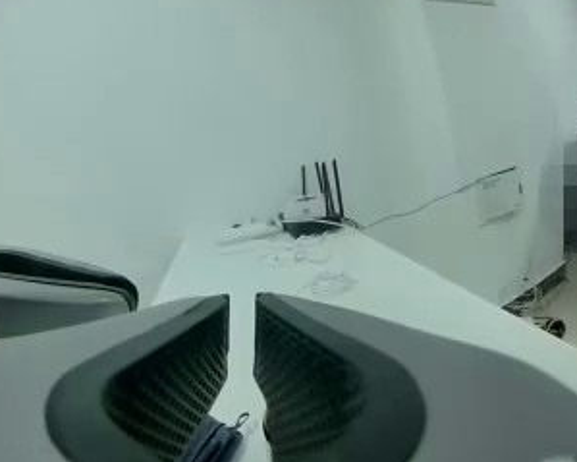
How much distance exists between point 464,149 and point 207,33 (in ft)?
3.802

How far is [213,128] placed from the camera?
3.378ft

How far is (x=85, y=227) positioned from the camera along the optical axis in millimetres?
996

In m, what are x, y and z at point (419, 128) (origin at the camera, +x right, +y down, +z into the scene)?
(0.590, -0.422, 1.193)

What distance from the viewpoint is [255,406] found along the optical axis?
35.9cm

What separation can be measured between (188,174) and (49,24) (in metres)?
0.890

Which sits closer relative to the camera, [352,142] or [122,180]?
[122,180]

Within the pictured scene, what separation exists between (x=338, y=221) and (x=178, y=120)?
27.20 inches

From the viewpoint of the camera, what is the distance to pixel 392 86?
3.837 ft

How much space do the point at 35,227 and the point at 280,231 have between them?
39.01 inches

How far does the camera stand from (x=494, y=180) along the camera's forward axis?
1.176 m

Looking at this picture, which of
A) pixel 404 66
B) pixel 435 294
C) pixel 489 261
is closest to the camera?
pixel 435 294

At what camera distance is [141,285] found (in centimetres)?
110.6

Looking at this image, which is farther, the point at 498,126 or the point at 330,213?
the point at 498,126

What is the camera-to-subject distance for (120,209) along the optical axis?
3.329ft

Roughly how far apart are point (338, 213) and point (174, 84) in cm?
77.6

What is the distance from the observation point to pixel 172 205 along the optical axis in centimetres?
106.3

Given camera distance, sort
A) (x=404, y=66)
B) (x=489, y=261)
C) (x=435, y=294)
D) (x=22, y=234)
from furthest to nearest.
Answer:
(x=489, y=261) > (x=404, y=66) > (x=22, y=234) > (x=435, y=294)

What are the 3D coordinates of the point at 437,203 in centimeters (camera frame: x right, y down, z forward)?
(60.3, -8.8, 114.7)

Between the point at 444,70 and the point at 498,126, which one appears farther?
the point at 498,126

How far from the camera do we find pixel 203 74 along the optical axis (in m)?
0.967

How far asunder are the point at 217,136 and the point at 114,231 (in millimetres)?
552

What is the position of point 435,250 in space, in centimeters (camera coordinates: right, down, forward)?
(60.6, 9.8, 119.6)
